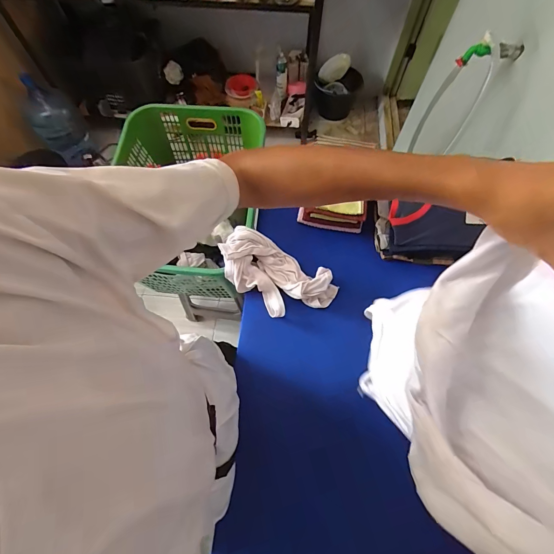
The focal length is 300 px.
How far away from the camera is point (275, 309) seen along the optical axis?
0.683 meters

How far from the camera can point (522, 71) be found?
31.32 inches

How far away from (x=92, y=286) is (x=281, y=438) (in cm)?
55.7

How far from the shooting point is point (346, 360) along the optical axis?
2.237ft

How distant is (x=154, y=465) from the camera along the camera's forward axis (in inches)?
9.71

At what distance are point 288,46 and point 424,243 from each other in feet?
5.571

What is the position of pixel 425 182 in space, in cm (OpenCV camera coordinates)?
(12.6, -8.1, 25.3)

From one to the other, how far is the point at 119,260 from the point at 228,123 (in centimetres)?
86.9

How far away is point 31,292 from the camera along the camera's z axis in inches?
7.34

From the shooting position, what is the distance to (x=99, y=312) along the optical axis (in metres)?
0.233

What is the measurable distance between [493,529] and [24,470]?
0.339 m

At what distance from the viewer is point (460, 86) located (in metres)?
0.851

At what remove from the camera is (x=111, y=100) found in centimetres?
181.8

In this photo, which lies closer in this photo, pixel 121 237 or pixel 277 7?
pixel 121 237

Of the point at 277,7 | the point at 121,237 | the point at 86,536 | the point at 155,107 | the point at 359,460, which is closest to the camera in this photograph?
the point at 86,536

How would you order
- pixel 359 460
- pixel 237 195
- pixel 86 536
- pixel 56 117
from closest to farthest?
pixel 86 536, pixel 237 195, pixel 359 460, pixel 56 117

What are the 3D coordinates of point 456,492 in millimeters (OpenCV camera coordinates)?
(166, 199, 275)

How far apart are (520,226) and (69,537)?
365 millimetres

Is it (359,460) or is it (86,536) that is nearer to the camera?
(86,536)

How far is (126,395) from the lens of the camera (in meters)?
0.233

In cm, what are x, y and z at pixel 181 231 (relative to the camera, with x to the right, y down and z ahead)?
(-8.7, -4.1, 27.0)

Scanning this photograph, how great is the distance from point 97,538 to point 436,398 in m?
0.373

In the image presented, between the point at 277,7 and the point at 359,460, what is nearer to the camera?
the point at 359,460
